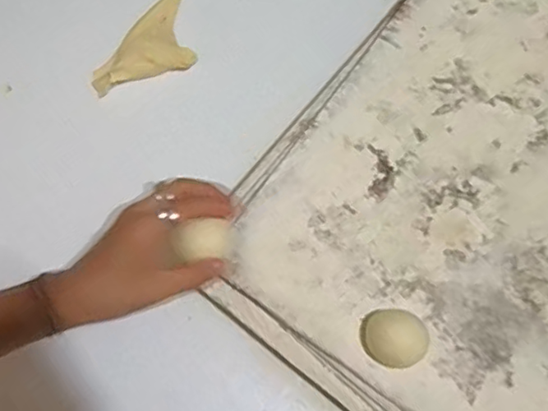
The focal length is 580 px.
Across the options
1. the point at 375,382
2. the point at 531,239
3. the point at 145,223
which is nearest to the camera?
the point at 145,223

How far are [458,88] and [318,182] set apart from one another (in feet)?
0.581

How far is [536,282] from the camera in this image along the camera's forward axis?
546 millimetres

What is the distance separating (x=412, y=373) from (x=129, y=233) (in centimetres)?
25.9

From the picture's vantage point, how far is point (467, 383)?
0.513m

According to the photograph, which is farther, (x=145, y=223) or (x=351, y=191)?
(x=351, y=191)

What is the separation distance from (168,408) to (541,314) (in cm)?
32.8

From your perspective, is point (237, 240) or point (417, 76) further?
point (417, 76)

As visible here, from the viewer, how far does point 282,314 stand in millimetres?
518

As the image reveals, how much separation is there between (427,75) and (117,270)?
37.6 centimetres

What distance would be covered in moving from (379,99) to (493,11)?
16.8cm

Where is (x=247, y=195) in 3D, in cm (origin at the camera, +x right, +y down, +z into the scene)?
(-2.7, -1.0, 54.8)

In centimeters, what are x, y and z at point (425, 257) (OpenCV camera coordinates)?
(12.9, 4.4, 54.4)

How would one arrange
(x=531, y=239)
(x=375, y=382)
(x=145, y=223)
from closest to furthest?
(x=145, y=223) → (x=375, y=382) → (x=531, y=239)

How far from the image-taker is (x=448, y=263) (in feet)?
1.787

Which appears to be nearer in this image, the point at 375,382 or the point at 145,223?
the point at 145,223

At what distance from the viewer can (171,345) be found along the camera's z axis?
0.544 m

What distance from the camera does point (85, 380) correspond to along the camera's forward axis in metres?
0.529

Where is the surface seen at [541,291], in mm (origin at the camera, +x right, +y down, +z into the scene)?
(221, 70, 544)

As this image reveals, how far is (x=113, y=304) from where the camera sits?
0.401 meters

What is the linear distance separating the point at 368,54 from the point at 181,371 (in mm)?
362

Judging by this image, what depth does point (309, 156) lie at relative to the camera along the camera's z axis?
0.562 metres

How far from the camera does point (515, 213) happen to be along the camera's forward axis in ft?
1.855
